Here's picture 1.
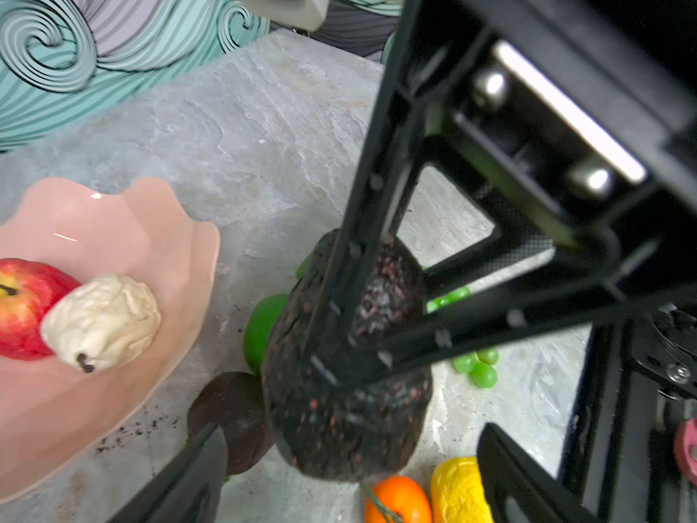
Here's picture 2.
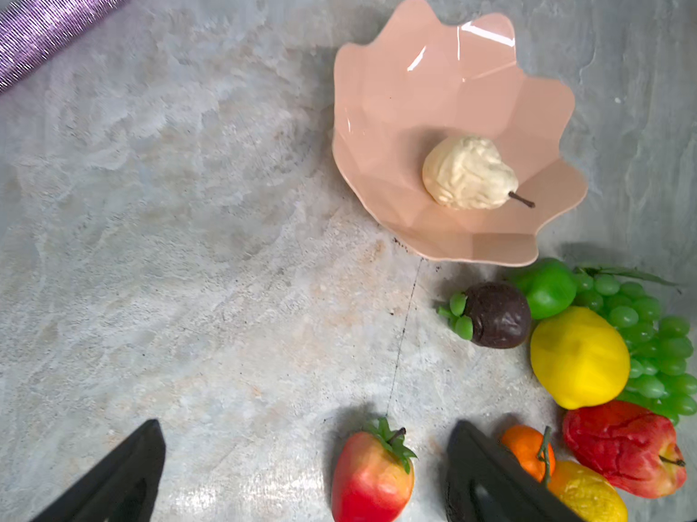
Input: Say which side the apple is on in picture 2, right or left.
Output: right
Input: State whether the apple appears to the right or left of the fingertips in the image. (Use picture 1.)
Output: left
